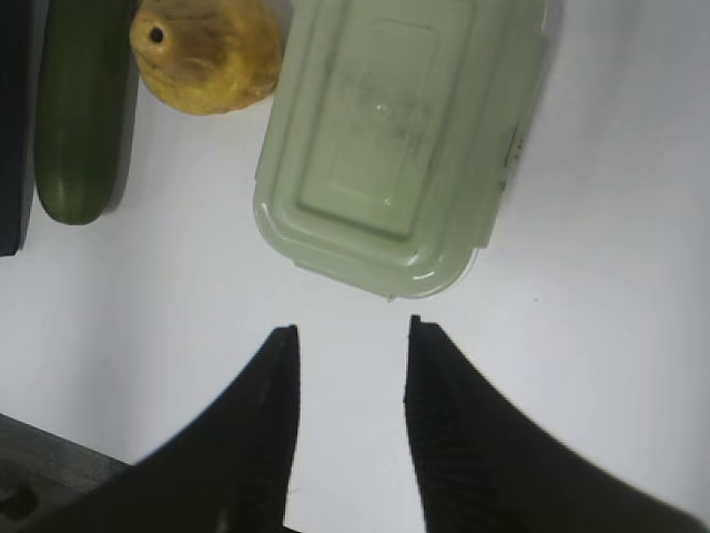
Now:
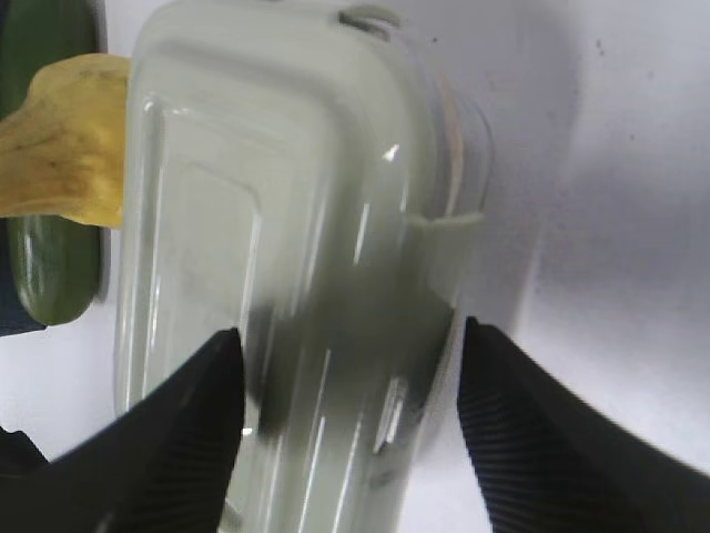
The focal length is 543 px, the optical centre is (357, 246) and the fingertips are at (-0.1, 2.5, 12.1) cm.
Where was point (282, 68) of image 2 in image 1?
out of view
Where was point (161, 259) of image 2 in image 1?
[337, 85]
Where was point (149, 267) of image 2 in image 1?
[325, 92]
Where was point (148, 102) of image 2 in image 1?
out of view
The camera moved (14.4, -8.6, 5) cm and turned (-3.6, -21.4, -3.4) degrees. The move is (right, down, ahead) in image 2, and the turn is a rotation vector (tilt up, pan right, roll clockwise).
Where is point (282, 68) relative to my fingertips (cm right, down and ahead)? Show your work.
In image 1: out of view, so can't triangulate
Depth ≈ 10.7 cm
Right of the camera = (x - centre x) * depth / focal length = (282 - 357) * 10.7 / 543 = -1.5 cm
Down from the camera = (y - centre y) * depth / focal length = (68 - 246) * 10.7 / 543 = -3.5 cm
From the fingertips = (right, down, depth) - fingertips = (-1.5, -3.5, 10.7) - (-0.1, 2.5, 12.1) = (-1.4, -6.0, -1.4) cm
Between the fingers? no
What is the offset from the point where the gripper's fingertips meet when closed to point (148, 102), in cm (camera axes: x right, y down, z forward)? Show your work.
In image 1: out of view, so can't triangulate
Depth ≈ 13.8 cm
Right of the camera = (x - centre x) * depth / focal length = (148 - 357) * 13.8 / 543 = -5.3 cm
Down from the camera = (y - centre y) * depth / focal length = (102 - 246) * 13.8 / 543 = -3.7 cm
From the fingertips = (right, down, depth) - fingertips = (-5.3, -3.7, 13.8) - (-0.1, 2.5, 12.1) = (-5.2, -6.2, 1.7) cm
Between the fingers? no
